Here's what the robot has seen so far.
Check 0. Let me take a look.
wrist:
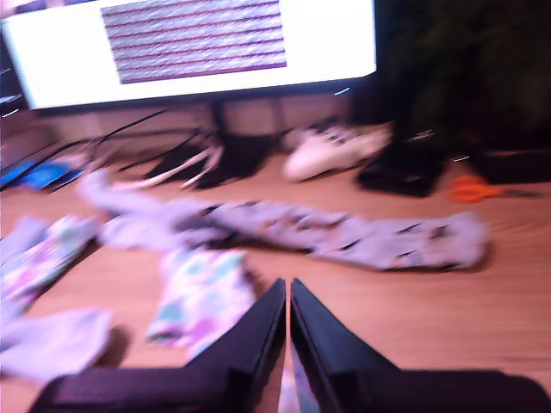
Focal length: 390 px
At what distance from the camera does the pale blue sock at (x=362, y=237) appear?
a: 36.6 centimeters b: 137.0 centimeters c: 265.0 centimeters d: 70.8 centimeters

a

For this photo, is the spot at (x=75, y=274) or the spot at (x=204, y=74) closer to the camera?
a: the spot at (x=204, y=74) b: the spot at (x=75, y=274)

b

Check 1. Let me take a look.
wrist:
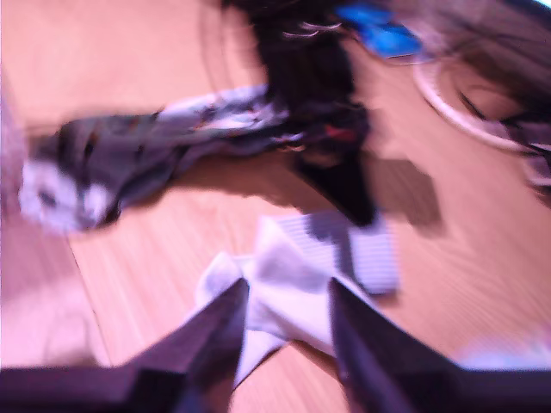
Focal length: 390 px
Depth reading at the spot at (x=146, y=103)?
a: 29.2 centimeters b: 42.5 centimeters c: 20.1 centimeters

b

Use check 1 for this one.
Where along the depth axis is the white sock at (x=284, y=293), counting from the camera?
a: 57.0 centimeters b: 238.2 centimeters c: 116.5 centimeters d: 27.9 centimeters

d

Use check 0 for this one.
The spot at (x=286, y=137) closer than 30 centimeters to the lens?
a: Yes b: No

b

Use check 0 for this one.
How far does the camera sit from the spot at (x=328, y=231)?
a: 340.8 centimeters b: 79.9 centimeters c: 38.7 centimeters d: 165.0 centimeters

c

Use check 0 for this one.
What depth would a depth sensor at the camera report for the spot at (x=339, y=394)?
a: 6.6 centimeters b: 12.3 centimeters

a

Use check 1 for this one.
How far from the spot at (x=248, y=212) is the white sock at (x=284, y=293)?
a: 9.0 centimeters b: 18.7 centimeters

a

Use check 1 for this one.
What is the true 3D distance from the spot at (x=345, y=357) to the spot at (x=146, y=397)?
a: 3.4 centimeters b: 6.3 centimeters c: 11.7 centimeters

b

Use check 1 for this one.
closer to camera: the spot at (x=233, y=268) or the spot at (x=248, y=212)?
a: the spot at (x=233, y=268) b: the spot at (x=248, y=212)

a

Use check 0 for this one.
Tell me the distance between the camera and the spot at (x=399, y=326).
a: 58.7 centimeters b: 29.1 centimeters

b

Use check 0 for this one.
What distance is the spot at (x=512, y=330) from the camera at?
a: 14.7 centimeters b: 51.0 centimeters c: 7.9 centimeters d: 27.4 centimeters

d

